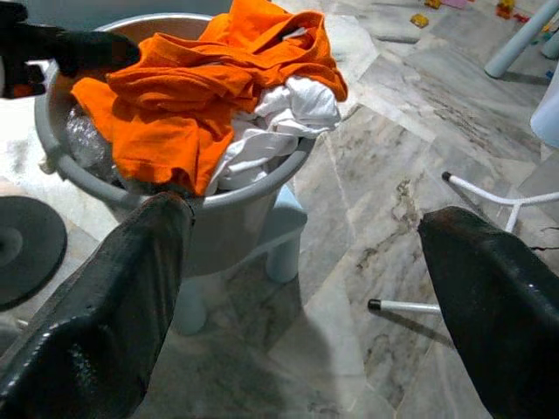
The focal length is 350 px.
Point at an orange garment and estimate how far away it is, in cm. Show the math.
Pixel: (163, 109)
Endpoints: (113, 155), (323, 25)
Size in pixels = √((323 − 113)² + (155 − 25)²) = 247 px
True size ≈ 28.4 cm
Distance = focal length × true size / size in pixels = 350 × 28.4 / 247 = 40.2 cm
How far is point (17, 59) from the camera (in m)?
0.25
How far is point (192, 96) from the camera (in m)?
0.37
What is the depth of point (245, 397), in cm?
77.2
